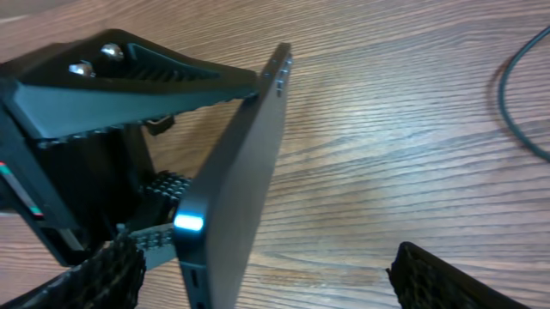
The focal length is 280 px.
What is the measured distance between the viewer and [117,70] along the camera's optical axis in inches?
4.66

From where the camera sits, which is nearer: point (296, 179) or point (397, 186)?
point (397, 186)

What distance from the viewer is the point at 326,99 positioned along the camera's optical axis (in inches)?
11.80

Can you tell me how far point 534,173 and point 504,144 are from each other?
3.2 cm

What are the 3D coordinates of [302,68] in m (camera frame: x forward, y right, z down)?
(0.312, 0.033, -0.095)

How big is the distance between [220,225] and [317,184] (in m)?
0.23

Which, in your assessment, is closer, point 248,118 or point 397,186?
point 248,118

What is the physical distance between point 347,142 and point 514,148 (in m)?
0.14

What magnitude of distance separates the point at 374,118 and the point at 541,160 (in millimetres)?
141

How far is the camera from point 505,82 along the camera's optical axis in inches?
9.82

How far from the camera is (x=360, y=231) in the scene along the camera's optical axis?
275 mm

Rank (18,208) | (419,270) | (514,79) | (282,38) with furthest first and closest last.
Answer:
(282,38) → (514,79) → (18,208) → (419,270)

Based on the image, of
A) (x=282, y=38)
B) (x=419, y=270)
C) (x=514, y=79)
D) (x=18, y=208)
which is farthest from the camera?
(x=282, y=38)

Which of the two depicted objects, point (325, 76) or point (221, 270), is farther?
point (325, 76)

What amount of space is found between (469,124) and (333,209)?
0.487 feet

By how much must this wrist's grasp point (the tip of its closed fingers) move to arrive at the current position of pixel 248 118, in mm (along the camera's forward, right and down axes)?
(6, -8, -48)

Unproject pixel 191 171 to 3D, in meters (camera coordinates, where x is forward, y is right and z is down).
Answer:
(0.342, -0.100, 0.022)

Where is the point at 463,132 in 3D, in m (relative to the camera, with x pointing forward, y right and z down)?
(0.256, 0.177, -0.019)

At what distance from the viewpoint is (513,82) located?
0.25 metres

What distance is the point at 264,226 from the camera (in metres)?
0.31

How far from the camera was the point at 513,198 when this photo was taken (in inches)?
9.41

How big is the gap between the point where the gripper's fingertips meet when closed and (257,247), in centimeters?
22.3

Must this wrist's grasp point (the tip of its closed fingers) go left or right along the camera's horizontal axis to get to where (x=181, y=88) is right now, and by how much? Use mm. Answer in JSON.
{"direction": "left", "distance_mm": 34}

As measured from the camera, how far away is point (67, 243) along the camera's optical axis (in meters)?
0.14

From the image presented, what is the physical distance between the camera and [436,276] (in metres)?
0.07

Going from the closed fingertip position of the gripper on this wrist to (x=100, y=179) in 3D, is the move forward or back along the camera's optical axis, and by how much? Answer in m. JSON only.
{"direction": "forward", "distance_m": 0.046}

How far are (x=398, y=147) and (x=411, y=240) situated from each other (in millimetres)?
89
